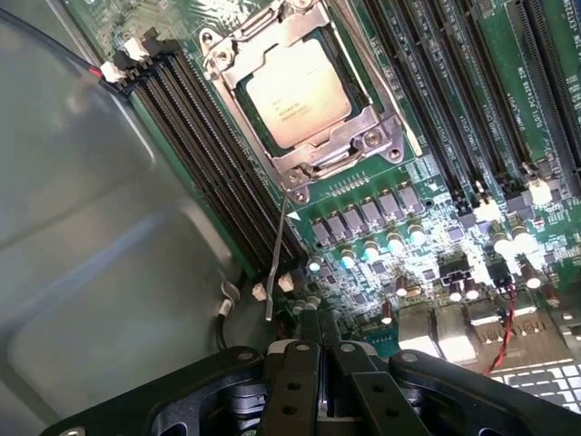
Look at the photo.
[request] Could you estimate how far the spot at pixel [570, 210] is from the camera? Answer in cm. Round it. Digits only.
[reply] 17
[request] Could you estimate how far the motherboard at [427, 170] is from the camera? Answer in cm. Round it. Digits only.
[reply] 18
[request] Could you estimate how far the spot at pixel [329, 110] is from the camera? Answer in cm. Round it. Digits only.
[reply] 17
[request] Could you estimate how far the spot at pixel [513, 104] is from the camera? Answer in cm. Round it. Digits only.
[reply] 16
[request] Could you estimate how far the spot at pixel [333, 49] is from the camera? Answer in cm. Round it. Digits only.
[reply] 16
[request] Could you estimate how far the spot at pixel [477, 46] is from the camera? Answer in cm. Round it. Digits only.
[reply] 15
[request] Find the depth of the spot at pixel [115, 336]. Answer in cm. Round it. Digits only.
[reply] 16
